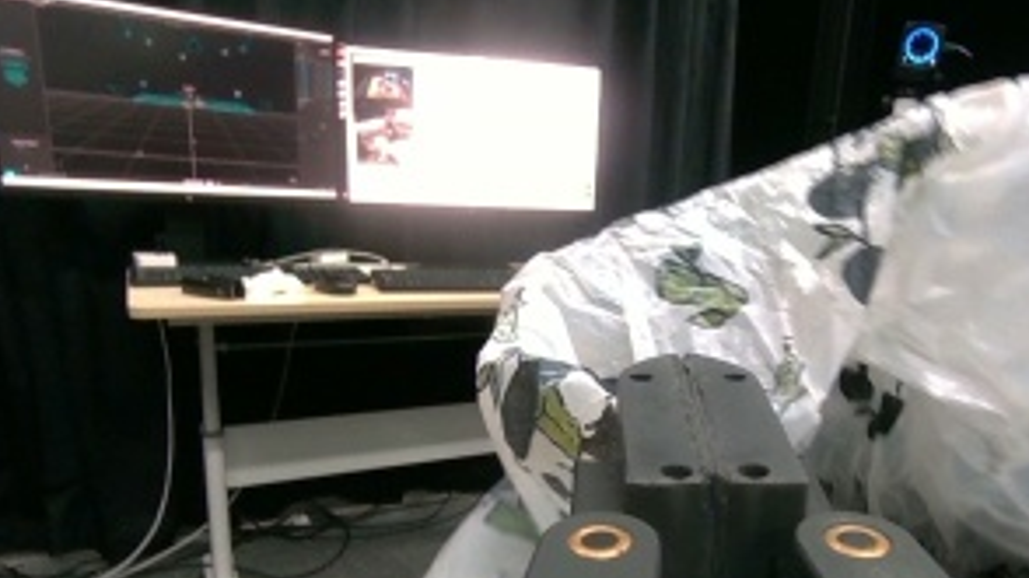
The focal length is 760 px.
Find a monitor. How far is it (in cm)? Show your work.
Location: (148, 99)
Opposite edges: (154, 190), (160, 8)
Span in the image = √((160 - 154)² + (190 - 8)²) = 182 px
Real span ≈ 33.5 cm
Depth = focal length · real span / span in the image = 760 · 33.5 / 182 = 139.9 cm
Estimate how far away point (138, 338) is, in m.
1.67
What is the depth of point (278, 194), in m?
1.60
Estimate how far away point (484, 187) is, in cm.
175.9
